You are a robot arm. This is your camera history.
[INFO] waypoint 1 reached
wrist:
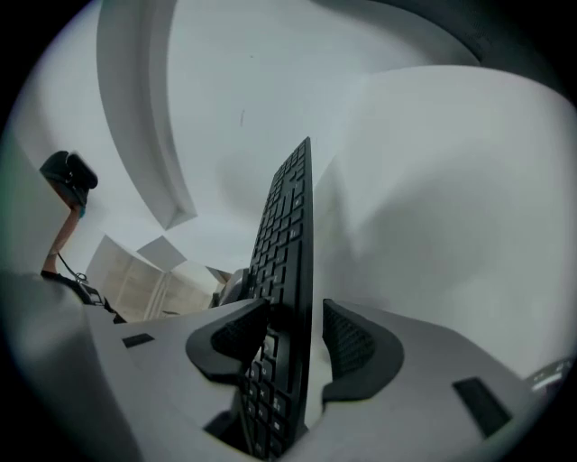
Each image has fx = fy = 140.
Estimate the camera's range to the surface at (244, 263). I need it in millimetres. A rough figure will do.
807mm
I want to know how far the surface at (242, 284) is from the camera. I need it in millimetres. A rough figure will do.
152mm
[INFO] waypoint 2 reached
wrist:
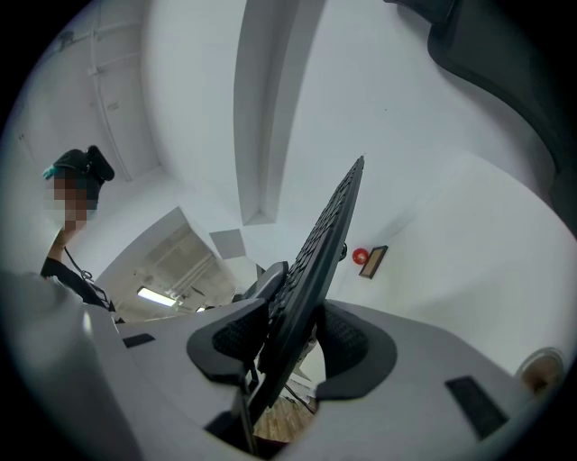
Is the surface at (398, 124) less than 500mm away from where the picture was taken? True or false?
true
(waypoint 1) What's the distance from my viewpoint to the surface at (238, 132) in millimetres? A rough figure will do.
370mm
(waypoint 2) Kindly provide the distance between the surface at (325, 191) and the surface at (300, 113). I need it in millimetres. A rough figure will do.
285mm
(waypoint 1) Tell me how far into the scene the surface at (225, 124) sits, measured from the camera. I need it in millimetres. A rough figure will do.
347mm
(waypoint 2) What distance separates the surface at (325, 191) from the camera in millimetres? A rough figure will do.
504mm
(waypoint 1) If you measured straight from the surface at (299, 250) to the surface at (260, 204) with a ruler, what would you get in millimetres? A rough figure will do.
552mm
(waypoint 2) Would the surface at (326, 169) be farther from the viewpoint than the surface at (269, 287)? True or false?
true
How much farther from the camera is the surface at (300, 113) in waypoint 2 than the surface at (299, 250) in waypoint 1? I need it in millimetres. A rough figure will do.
244mm
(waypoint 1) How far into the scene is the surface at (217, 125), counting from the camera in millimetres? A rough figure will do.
349mm
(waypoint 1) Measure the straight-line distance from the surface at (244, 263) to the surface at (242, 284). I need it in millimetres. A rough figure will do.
705mm
